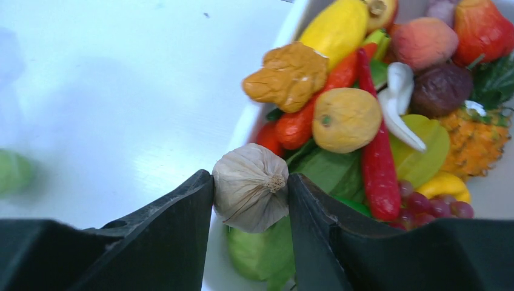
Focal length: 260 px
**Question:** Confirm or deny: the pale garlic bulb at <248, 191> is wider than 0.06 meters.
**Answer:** nope

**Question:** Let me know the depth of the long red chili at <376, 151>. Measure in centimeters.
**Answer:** about 24.0 centimeters

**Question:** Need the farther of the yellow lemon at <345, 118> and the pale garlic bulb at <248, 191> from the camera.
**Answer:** the yellow lemon

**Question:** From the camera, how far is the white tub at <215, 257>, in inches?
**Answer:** about 9.3 inches

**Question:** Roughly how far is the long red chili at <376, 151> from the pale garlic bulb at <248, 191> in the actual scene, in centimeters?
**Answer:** about 16.1 centimeters

